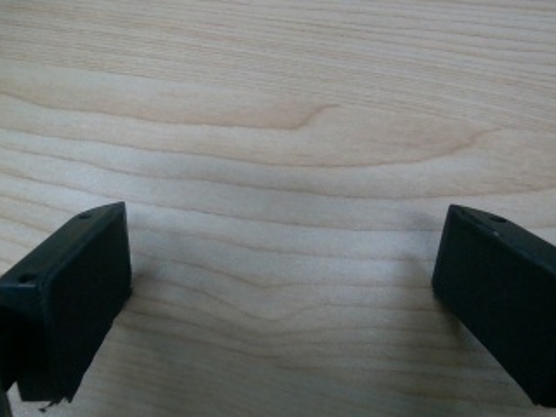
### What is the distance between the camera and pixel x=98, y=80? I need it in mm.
130 millimeters

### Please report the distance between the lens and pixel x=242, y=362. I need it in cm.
9.1 centimeters

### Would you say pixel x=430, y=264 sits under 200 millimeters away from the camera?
yes

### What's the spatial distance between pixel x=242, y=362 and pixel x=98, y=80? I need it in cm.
10.8 centimeters

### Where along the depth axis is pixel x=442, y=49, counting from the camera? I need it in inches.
5.8 inches

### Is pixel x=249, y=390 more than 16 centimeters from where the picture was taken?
no

